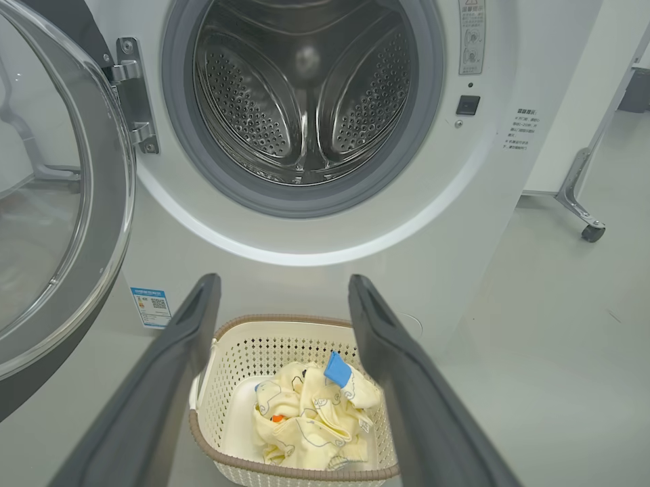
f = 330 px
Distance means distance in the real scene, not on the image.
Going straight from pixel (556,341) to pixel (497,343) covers 13 cm.
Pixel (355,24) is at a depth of 60 cm.
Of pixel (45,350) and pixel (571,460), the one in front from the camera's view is pixel (45,350).
